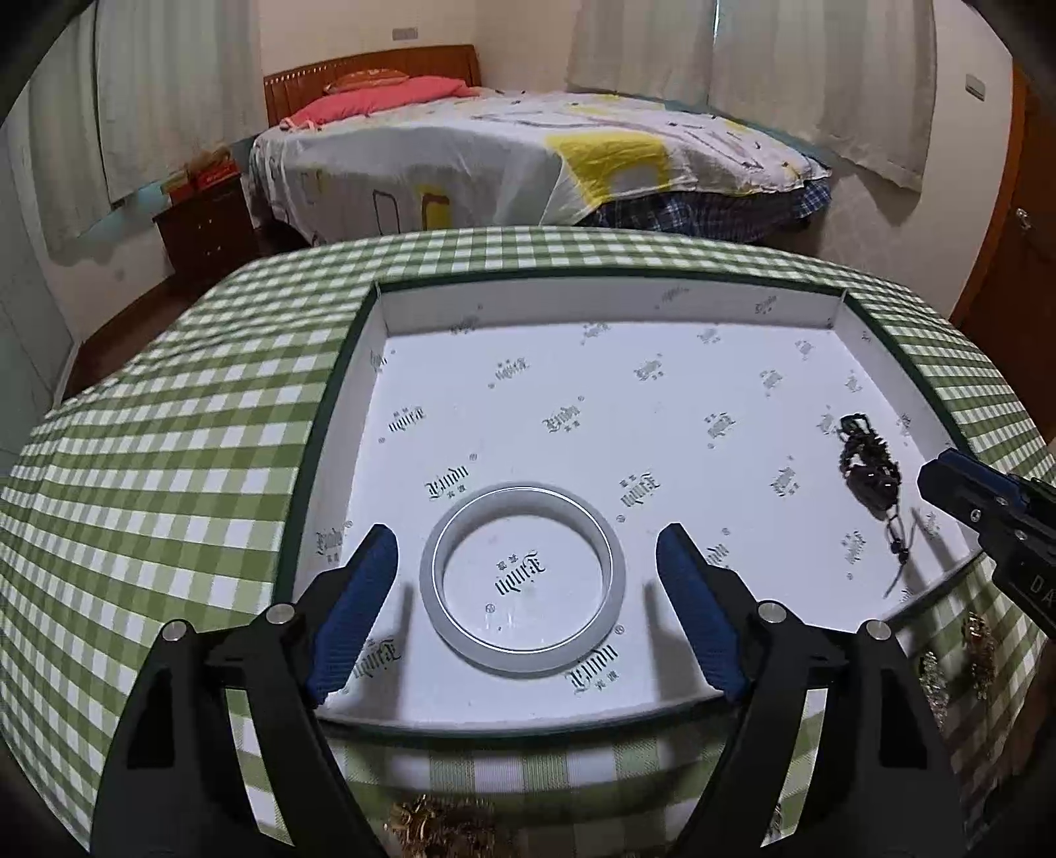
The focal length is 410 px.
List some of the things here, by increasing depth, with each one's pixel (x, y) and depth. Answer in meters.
gray ring: [489, 503]; 0.151 m
white shallow box: [715, 409]; 0.190 m
bed: [490, 158]; 0.419 m
red pillow: [328, 109]; 1.247 m

